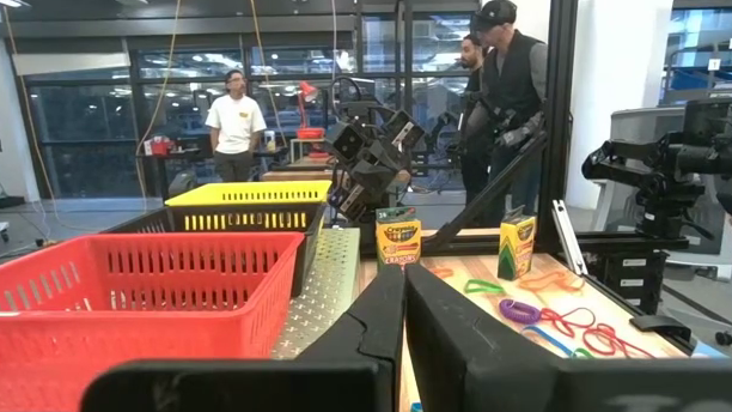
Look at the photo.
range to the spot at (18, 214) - 433cm.
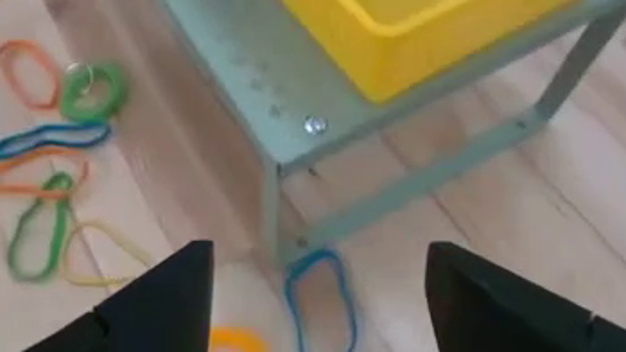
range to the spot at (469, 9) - 20cm.
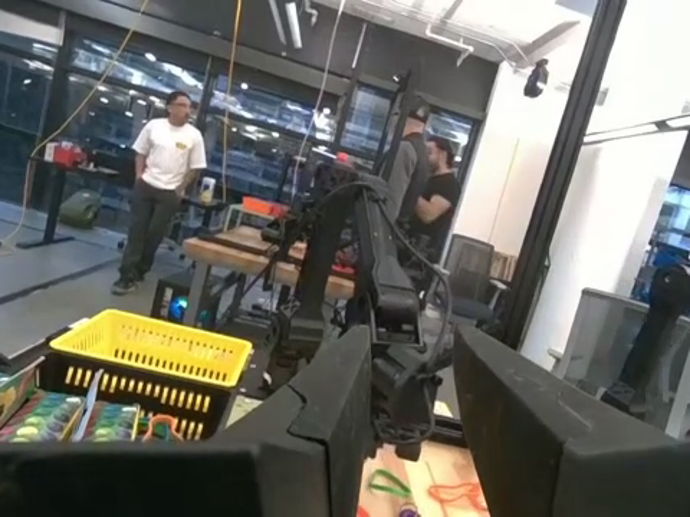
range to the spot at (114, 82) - 410cm.
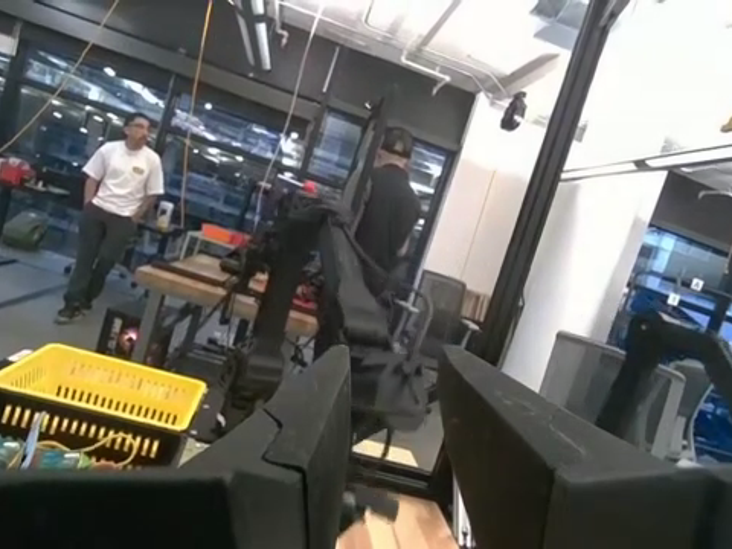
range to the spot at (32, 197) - 387cm.
